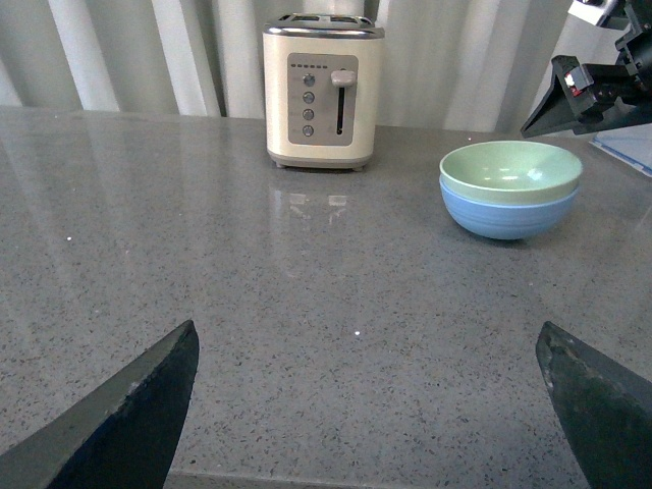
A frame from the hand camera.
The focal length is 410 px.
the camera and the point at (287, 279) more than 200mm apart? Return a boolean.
true
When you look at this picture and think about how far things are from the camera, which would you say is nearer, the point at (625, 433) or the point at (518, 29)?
the point at (625, 433)
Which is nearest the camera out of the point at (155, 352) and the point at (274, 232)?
the point at (155, 352)
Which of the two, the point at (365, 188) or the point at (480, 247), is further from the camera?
the point at (365, 188)
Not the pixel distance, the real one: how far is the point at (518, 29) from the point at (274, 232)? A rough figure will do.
568mm
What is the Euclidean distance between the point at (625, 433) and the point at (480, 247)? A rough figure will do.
359mm
